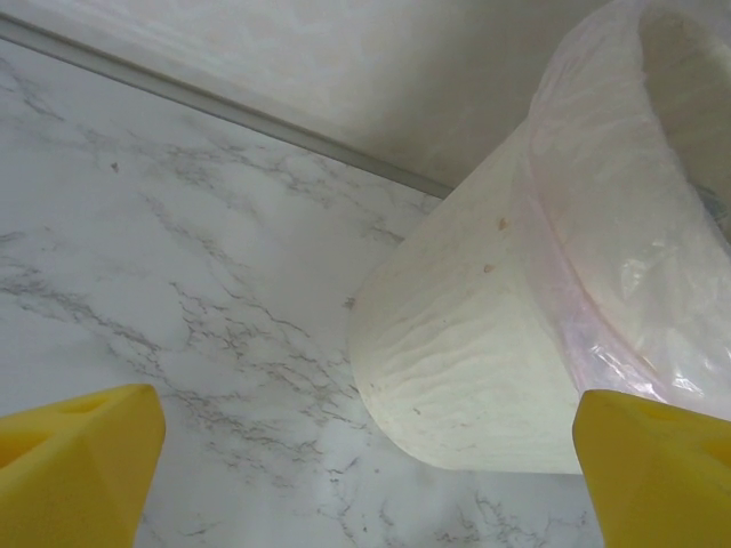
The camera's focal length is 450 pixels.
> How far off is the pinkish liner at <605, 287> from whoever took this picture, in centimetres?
Roughly 17.6 cm from the viewpoint.
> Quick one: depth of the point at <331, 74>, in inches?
The depth is 17.3 in.
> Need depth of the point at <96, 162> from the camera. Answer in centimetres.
36.5 cm or so.
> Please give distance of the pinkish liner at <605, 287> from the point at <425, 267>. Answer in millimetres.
They're about 139 mm apart.
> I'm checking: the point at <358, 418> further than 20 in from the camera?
no
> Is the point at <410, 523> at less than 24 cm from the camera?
no
